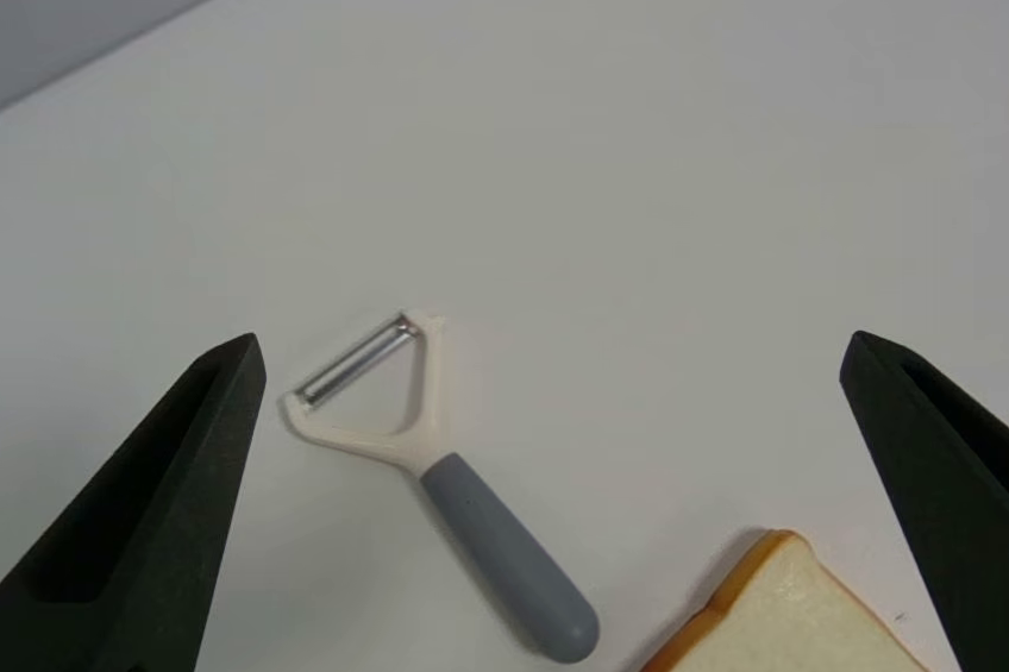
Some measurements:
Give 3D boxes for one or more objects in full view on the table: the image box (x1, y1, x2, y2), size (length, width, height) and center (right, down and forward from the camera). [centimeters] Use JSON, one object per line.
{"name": "gray handled peeler", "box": [283, 312, 598, 664], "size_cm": [14.1, 6.6, 2.2], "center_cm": [-2.6, 6.2, 28.0]}

